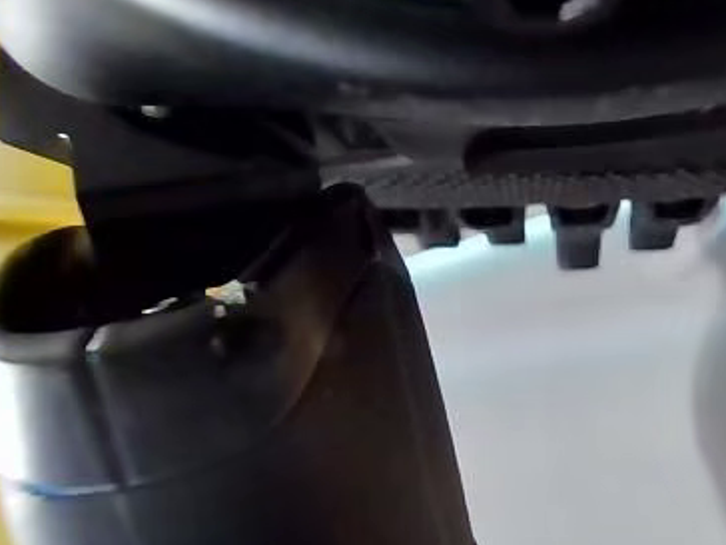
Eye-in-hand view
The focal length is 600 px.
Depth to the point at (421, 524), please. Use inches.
2.9in or so.
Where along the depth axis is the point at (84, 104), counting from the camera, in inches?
The camera is 2.9in from the point at (84, 104).
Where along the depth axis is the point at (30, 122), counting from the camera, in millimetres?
About 76mm.
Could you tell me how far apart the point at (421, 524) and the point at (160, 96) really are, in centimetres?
approx 5.8cm
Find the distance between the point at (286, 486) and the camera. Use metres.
Depth: 0.064m.
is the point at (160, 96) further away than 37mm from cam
yes
